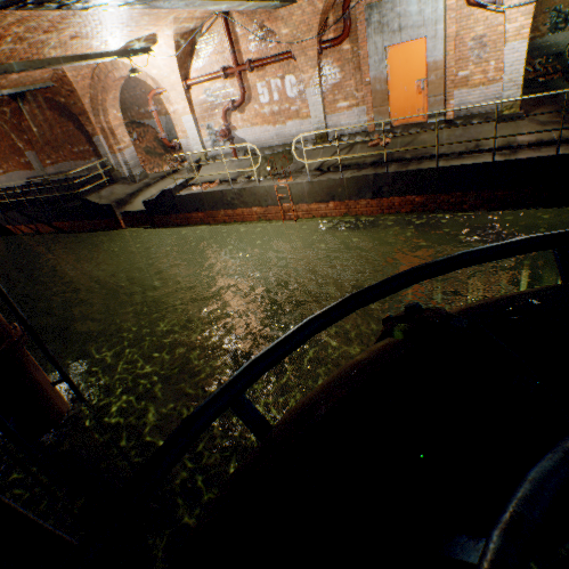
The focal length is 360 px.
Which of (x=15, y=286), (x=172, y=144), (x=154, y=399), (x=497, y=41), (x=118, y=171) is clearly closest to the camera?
(x=497, y=41)

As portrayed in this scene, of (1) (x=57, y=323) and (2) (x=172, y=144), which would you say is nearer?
(2) (x=172, y=144)

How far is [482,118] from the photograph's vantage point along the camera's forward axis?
10.2 meters

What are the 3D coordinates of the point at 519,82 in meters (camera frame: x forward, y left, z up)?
(9.46, -6.02, 5.18)

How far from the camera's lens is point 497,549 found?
0.90 m

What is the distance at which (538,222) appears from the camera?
8.34 m

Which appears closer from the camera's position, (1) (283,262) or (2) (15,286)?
(1) (283,262)

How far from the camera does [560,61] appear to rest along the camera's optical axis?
53.2 feet

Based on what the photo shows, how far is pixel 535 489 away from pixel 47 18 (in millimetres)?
9511

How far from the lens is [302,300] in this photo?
13451mm

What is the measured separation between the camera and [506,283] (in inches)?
409

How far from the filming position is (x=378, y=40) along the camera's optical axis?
10169 mm

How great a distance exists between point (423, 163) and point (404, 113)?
2.13m

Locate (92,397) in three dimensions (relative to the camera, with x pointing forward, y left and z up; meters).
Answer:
(13.08, 6.92, -4.08)

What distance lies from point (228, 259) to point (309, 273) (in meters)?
3.28

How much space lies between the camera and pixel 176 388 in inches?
488

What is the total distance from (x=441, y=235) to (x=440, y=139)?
109 inches

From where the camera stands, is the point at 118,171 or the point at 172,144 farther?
the point at 118,171

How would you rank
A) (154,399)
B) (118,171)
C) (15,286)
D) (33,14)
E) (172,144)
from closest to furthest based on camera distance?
(33,14), (154,399), (172,144), (118,171), (15,286)

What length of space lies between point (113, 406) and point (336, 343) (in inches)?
312

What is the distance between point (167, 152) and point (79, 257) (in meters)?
7.50

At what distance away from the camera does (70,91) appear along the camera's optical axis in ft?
46.8

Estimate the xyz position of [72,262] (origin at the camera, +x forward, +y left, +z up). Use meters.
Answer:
(18.22, 10.63, 1.08)
